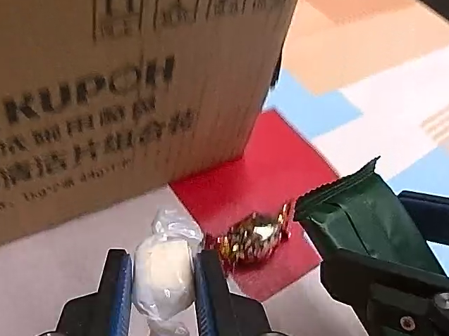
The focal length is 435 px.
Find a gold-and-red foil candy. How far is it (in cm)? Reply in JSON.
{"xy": [253, 236], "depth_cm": 20.1}
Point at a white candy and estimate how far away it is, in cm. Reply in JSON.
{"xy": [163, 274], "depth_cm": 11.8}
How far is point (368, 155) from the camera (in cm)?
26.2
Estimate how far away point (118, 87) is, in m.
0.157
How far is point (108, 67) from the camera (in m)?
0.147
